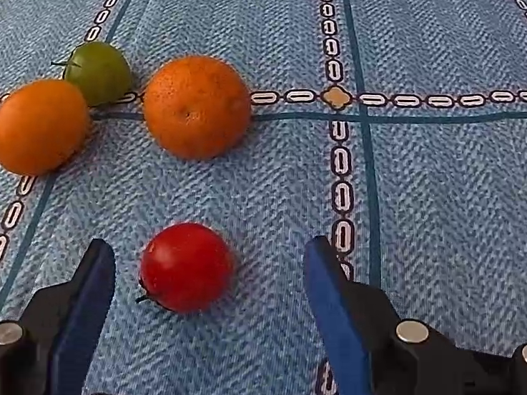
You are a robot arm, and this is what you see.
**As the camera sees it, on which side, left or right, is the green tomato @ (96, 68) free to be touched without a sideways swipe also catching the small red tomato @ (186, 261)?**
left

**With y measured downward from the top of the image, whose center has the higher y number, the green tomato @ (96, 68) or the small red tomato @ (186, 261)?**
the small red tomato

